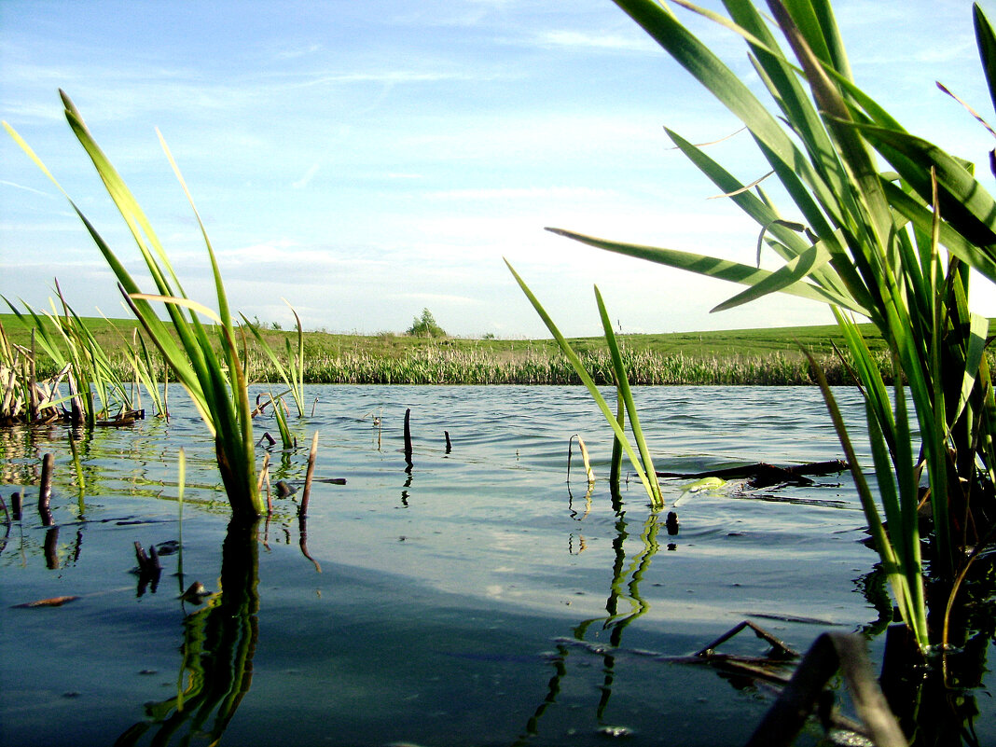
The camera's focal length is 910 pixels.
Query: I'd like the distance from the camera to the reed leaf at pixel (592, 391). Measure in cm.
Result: 102.5cm
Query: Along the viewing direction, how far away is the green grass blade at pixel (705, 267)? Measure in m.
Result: 0.668m
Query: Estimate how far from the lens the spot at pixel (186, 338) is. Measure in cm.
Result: 99.8cm
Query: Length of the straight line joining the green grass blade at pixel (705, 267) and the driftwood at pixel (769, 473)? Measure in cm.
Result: 86.1cm
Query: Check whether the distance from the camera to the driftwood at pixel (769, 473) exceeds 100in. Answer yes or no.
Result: no
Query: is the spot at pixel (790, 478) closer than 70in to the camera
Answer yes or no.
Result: yes
